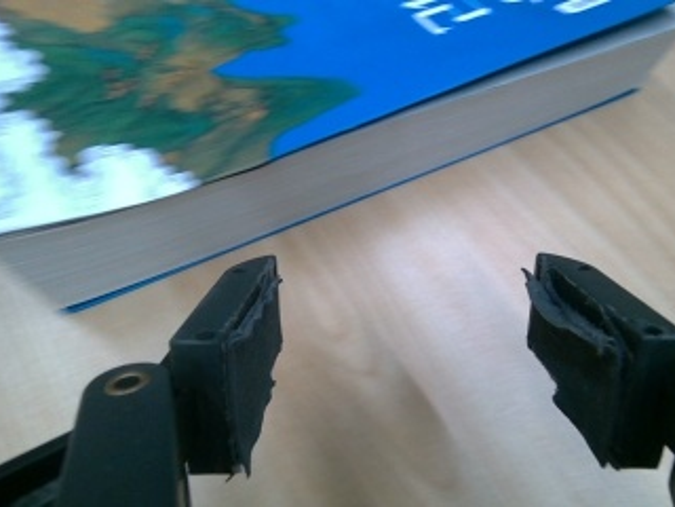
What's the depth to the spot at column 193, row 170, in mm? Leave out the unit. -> 117
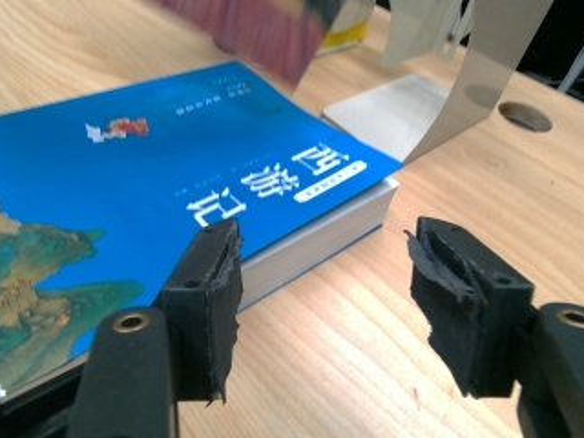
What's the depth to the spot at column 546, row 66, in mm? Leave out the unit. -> 1739
